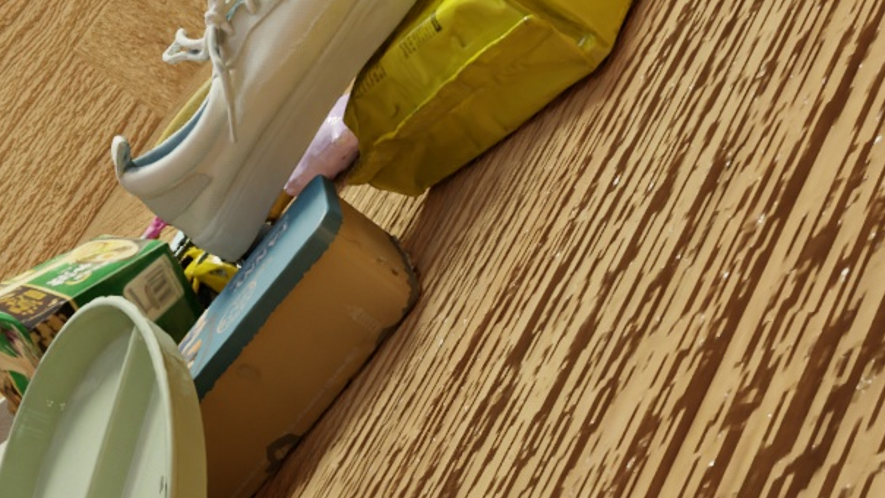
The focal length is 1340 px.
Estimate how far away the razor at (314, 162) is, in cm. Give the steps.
Edges: (171, 122), (344, 122)
Physical span across the line of sight ≈ 12.4 cm
Span in pixels = 344 - 171 = 173 px
Depth = focal length · physical span / span in pixels = 1340 · 12.4 / 173 = 96.0 cm
